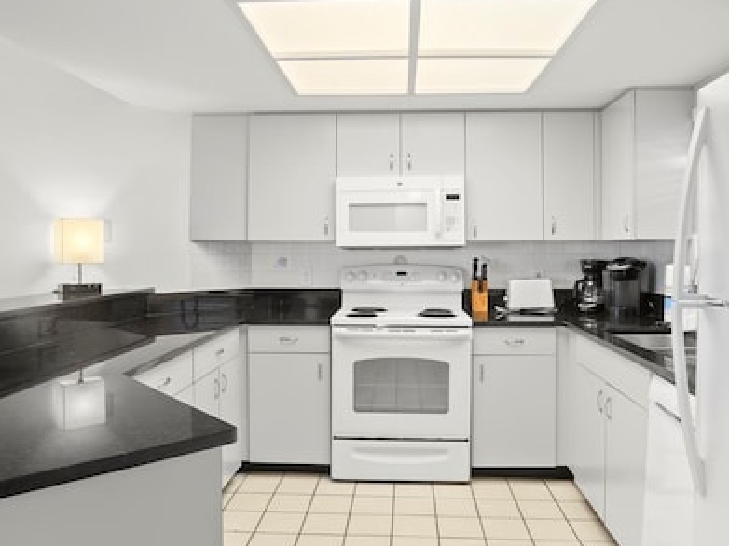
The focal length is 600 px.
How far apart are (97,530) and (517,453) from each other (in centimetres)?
275

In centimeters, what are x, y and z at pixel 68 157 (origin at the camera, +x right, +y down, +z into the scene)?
(-169, -67, 344)

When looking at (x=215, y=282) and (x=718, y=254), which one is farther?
(x=215, y=282)

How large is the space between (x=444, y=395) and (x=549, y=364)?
24.2 inches

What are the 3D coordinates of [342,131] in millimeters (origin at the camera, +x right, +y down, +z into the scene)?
(-138, -882, 3693)

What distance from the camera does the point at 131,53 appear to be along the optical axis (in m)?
2.56

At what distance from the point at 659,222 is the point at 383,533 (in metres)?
2.06

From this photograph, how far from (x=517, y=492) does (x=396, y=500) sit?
2.15 ft

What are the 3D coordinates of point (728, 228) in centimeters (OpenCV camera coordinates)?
(73, -9, 119)

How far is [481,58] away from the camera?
264cm

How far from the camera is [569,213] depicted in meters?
3.62

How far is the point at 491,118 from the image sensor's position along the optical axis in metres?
3.63

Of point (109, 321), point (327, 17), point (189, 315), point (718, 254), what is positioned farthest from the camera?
point (189, 315)

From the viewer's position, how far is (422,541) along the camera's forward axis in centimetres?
271

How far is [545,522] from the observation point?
9.50 feet

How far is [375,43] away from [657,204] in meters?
1.69

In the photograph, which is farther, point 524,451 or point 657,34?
point 524,451

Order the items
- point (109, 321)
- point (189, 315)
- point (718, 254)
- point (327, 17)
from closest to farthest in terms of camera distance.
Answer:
1. point (718, 254)
2. point (327, 17)
3. point (109, 321)
4. point (189, 315)

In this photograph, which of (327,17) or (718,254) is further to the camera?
(327,17)

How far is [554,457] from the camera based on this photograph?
340cm

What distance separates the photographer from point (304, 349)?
11.6ft

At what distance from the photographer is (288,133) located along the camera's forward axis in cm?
372

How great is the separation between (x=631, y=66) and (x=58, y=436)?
2711mm
